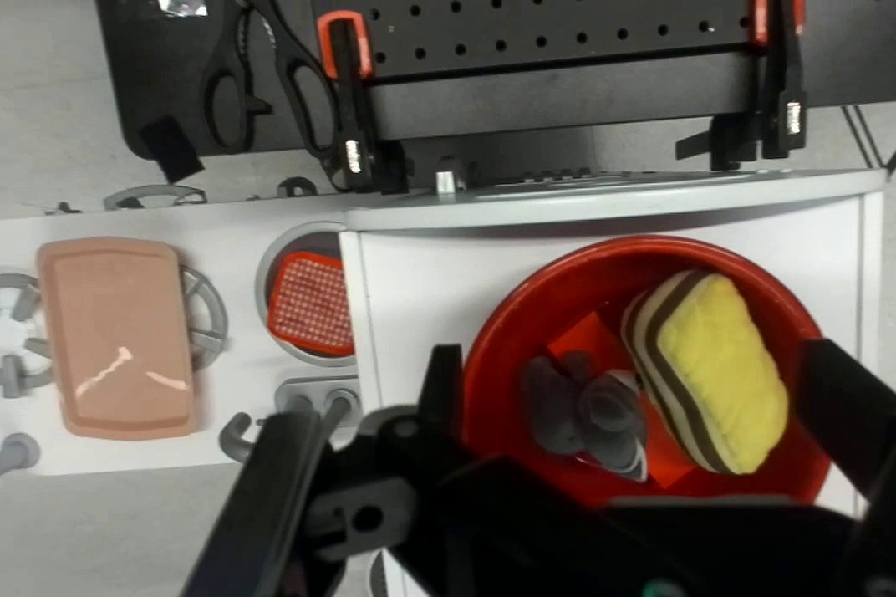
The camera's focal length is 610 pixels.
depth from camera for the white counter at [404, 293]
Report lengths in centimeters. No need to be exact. 30 cm
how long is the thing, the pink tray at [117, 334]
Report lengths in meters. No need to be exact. 0.23 m
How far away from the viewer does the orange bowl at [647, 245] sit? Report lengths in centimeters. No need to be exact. 24 cm
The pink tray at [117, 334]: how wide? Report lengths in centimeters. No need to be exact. 15 cm
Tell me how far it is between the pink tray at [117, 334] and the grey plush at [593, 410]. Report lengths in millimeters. 629 mm
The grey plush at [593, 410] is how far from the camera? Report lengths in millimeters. 252 mm
